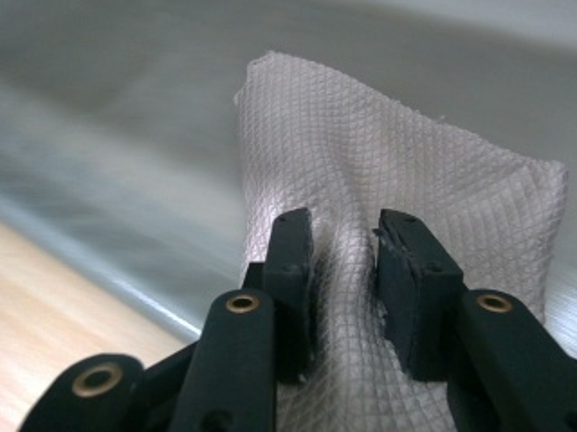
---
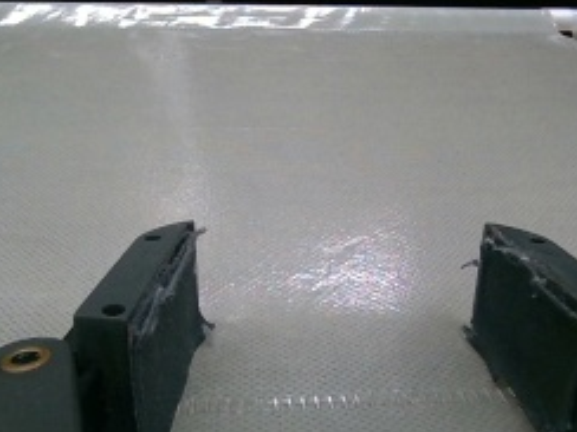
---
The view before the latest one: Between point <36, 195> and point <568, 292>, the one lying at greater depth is point <36, 195>.
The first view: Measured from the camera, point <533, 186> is 12 cm away.
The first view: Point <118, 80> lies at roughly 20 cm from the camera.
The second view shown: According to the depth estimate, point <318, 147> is 23 cm from the camera.
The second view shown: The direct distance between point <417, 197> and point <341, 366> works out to 10 cm.
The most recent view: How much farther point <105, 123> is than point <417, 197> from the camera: 5 cm.
